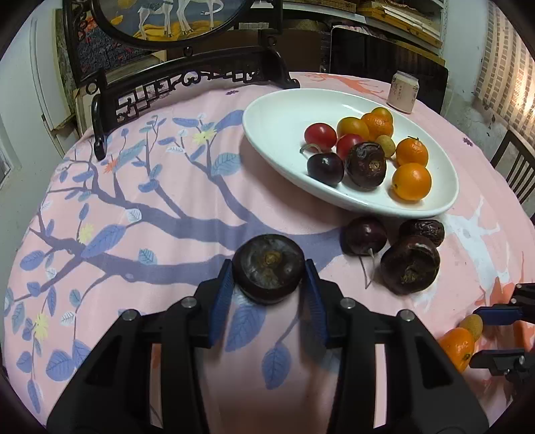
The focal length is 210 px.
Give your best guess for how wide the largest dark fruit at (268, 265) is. approximately 4.1 cm
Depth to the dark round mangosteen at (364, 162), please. approximately 15.2 cm
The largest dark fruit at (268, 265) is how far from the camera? approximately 10.9 cm
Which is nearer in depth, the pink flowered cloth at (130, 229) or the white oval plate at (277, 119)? the pink flowered cloth
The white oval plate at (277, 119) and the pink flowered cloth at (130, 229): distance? approximately 20.2 cm
